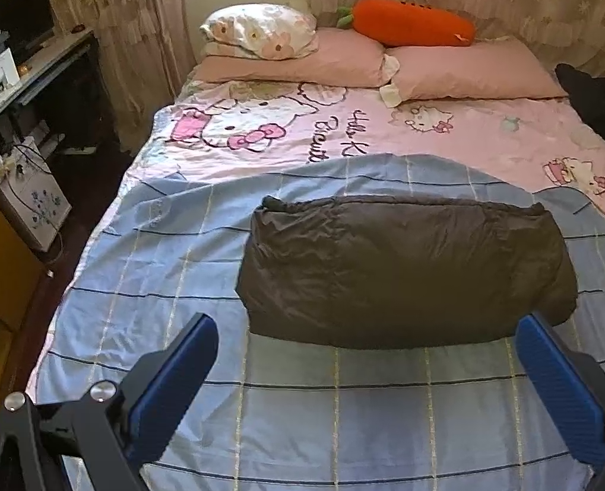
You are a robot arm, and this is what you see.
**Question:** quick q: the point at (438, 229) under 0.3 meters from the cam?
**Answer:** No.

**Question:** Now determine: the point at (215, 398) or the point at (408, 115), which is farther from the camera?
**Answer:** point at (408, 115)

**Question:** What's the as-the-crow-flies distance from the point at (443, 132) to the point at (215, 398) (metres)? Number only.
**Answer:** 0.884

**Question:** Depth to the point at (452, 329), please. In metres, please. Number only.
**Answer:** 0.542

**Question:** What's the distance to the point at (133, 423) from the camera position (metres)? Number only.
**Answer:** 0.073

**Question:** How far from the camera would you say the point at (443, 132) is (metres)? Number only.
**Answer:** 0.948

